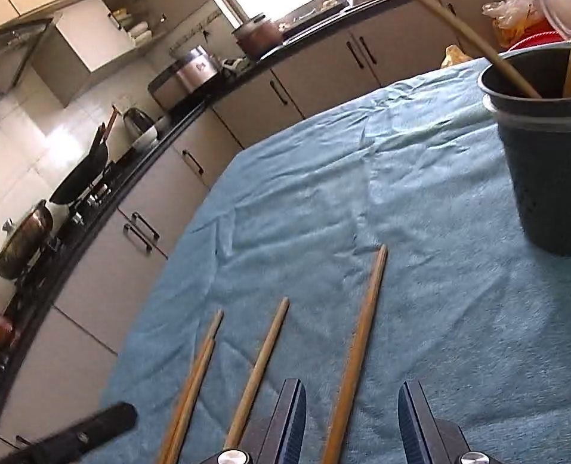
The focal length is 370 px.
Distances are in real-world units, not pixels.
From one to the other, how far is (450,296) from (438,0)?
1341 mm

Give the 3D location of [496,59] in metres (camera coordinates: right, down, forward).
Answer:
(0.104, -0.097, 0.156)

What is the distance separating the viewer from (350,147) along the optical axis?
424 millimetres

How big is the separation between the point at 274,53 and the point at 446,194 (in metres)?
1.382

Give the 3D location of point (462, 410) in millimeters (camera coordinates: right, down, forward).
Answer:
(82, 82, 142)

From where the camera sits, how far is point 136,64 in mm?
2040

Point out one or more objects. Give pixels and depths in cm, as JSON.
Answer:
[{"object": "holder", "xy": [565, 158], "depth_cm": 12.9}]

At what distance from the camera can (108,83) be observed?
1.835 meters

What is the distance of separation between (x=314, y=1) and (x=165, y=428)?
207.7 cm

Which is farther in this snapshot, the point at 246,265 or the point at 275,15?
the point at 275,15

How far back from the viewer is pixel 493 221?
217mm

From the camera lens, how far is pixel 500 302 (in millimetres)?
171

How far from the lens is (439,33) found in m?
1.160

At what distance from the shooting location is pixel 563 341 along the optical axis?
0.133 metres

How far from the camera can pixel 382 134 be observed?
1.324 feet

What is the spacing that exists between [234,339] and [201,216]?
29.5 cm

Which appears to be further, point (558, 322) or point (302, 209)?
point (302, 209)

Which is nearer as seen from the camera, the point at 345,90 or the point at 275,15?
the point at 345,90
